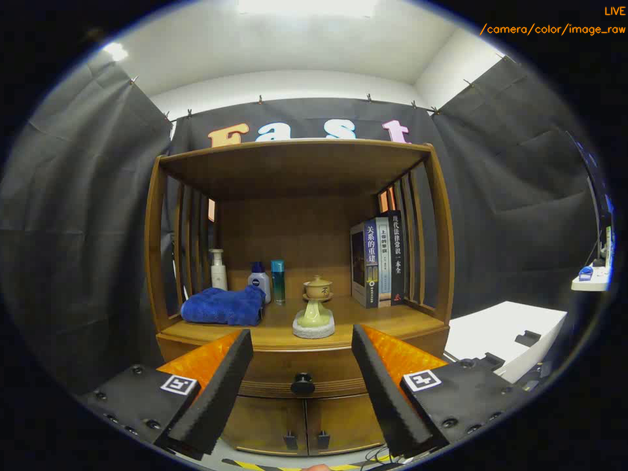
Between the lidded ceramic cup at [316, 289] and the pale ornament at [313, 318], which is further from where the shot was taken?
I think the lidded ceramic cup.
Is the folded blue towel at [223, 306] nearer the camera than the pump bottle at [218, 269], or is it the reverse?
The folded blue towel is the nearer one.
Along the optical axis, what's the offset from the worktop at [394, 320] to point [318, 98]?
839 mm behind.
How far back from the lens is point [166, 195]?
About 1055 mm from the camera.
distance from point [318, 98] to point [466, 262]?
Roughly 1593 mm in a straight line.
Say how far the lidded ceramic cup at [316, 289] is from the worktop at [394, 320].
Somewhere around 251 mm.
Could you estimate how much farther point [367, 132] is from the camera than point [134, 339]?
by 581 mm
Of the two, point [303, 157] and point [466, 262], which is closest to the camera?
Going with point [303, 157].
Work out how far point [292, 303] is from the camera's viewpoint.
I'd say 592 mm.
